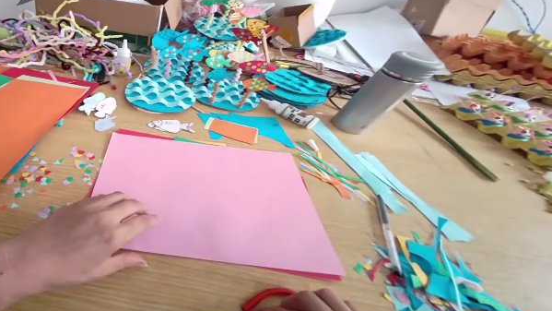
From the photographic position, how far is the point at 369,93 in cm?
59.7

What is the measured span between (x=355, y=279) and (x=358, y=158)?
9.89 inches

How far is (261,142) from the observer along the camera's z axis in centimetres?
55.0

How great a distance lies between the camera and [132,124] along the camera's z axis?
18.11 inches

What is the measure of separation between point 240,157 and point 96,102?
0.930ft

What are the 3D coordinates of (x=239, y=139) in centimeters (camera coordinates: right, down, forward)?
(-5.7, -3.3, 53.8)

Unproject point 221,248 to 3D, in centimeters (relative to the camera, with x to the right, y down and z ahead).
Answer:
(-6.5, 13.7, 38.4)

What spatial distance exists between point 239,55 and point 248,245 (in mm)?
468

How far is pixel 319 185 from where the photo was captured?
0.53 m

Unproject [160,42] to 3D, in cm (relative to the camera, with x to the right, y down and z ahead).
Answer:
(-21.8, -30.6, 53.9)

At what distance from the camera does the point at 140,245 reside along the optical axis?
34.2cm

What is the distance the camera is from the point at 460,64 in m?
1.00

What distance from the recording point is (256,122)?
1.936ft

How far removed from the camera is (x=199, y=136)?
19.86 inches

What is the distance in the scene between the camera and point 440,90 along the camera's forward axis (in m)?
0.96

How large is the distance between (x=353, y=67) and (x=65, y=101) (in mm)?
776
